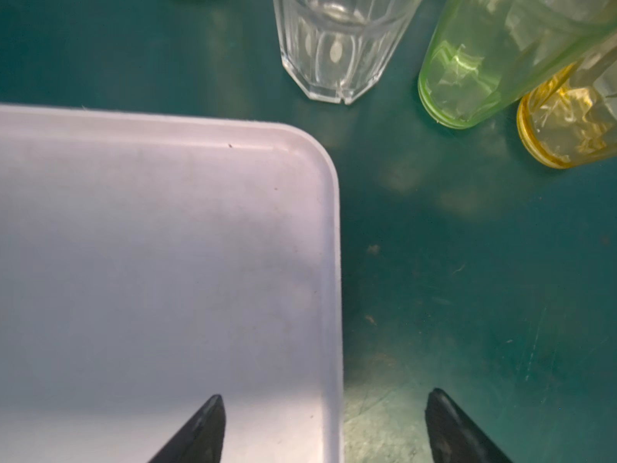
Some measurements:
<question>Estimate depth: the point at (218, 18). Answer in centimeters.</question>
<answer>Looks like 17.7 centimeters.</answer>
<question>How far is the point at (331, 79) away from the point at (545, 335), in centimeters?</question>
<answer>The distance is about 19.5 centimeters.</answer>
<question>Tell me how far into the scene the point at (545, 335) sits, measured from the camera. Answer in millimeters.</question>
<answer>It's about 149 millimeters away.</answer>
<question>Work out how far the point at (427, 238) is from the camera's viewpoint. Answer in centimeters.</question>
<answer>Estimated at 15.7 centimeters.</answer>
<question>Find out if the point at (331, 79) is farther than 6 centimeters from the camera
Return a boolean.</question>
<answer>true</answer>
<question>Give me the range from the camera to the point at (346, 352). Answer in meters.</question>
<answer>That's 0.140 meters.</answer>
